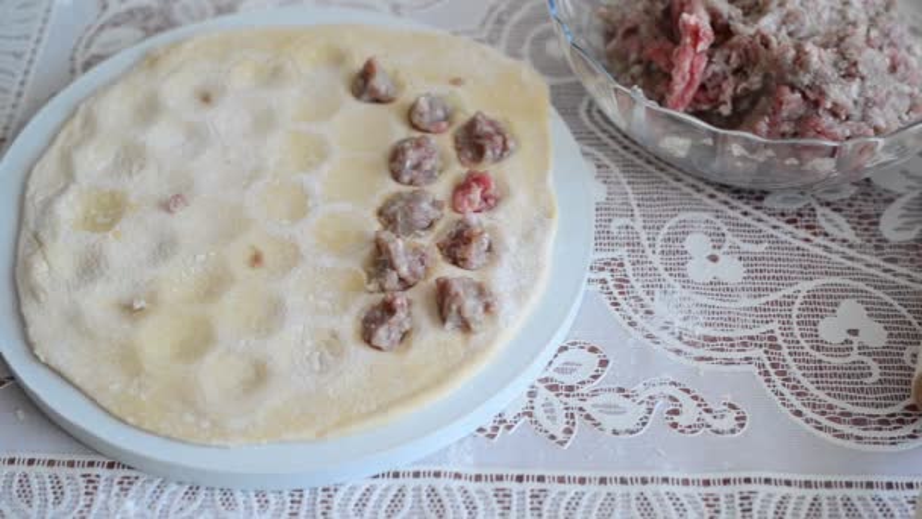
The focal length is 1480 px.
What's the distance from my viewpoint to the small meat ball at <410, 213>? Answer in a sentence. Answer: Along the camera's viewing axis, the small meat ball at <410, 213> is 60.5 cm out.
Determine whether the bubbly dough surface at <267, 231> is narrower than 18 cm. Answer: no
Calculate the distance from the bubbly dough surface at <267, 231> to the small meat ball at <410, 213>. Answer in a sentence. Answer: The segment joining the bubbly dough surface at <267, 231> and the small meat ball at <410, 213> has a length of 5.8 cm.
